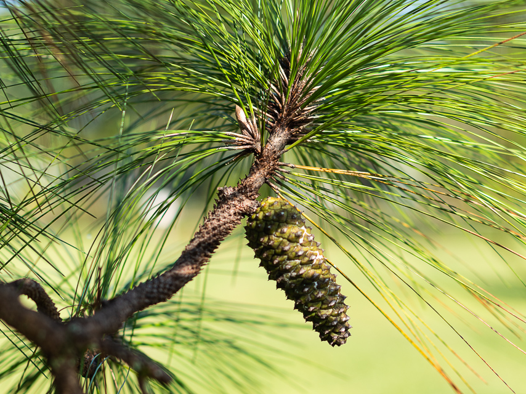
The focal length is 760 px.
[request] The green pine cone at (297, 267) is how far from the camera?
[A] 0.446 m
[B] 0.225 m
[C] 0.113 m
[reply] A
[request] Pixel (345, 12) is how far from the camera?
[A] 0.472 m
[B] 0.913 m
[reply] A
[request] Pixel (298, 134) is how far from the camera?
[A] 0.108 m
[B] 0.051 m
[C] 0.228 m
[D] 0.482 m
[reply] D
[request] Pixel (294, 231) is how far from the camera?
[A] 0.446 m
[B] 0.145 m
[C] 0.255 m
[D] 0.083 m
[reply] A
